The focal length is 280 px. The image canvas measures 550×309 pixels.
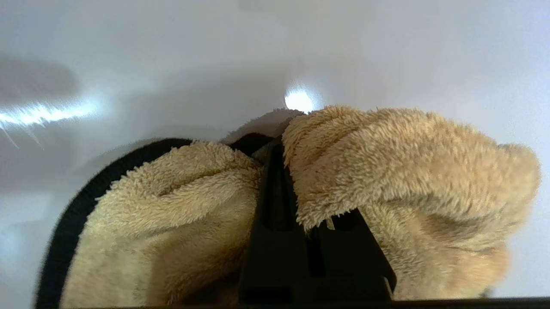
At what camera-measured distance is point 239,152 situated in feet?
0.428

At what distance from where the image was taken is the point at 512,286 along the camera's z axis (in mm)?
208

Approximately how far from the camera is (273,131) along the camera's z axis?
0.146m

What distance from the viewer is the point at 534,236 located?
201mm

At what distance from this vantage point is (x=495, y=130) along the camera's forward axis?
0.172 m

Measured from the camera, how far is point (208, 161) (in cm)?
12.1

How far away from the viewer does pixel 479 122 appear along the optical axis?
0.170 metres
